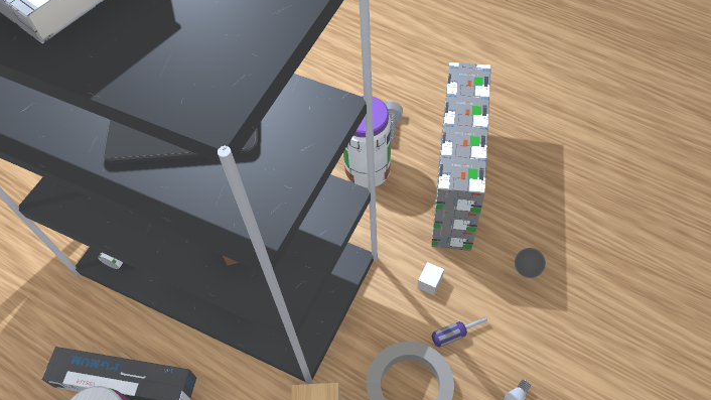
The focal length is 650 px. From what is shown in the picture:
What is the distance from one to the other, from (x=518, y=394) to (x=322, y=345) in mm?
259

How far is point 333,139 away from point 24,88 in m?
0.33

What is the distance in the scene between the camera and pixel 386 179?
102.6 centimetres

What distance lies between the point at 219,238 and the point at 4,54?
218mm

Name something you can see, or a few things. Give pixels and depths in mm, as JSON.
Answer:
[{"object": "ball", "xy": [530, 262], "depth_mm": 897}, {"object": "bulb", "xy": [517, 396], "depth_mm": 819}]

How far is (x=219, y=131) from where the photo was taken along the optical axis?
1.383 ft

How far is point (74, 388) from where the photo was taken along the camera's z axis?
856 mm

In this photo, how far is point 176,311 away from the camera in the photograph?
0.91 meters

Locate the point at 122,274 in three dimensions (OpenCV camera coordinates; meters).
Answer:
(-0.336, 0.107, 0.941)

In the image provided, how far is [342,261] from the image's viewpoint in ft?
3.07

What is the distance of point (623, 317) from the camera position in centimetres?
89.2

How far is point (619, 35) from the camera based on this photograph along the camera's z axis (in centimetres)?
116.4

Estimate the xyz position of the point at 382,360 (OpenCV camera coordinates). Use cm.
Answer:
(3.5, 20.9, 85.2)

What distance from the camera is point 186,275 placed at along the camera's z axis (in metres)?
0.75

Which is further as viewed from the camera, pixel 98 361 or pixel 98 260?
pixel 98 260

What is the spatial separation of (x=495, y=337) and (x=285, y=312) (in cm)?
36.7
